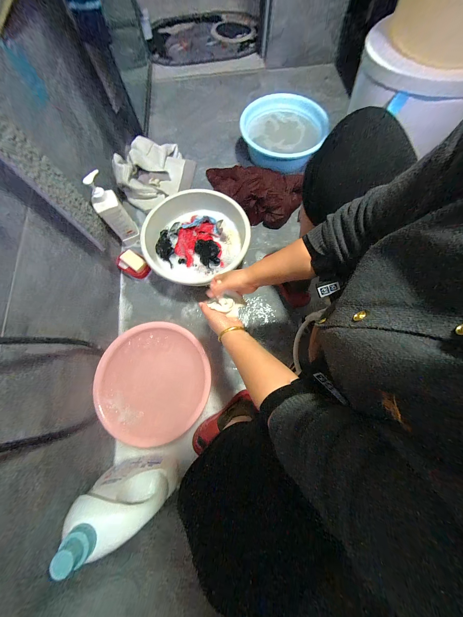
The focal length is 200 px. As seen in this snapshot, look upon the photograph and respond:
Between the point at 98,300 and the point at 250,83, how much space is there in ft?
5.099

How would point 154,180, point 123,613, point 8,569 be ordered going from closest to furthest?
point 123,613 → point 8,569 → point 154,180

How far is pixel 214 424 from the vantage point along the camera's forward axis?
63.6cm

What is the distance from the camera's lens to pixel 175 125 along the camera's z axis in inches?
42.35

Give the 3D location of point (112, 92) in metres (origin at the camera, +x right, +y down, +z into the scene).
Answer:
(-0.508, -0.926, 0.855)

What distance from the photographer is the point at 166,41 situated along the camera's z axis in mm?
1387

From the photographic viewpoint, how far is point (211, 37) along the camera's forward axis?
130.0cm

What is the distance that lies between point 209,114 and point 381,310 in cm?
141.4

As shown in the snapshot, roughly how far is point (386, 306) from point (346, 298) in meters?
0.047

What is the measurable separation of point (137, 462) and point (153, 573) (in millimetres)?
256

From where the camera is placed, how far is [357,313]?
0.236 m

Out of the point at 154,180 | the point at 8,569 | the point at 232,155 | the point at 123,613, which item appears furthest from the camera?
the point at 232,155

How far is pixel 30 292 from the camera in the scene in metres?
0.453

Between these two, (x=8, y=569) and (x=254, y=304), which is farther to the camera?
(x=254, y=304)

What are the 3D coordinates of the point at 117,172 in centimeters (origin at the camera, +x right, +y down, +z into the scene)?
(-47.4, -56.6, 83.0)

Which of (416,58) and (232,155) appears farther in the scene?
(232,155)

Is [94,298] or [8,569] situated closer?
[8,569]

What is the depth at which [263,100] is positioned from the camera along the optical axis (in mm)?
893

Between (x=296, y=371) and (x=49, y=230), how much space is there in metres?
0.816

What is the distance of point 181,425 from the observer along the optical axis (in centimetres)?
57.1

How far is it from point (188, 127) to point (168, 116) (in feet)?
0.442

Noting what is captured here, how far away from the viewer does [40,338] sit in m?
0.415

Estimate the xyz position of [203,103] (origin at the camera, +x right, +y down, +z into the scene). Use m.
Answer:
(-0.160, -1.162, 1.128)
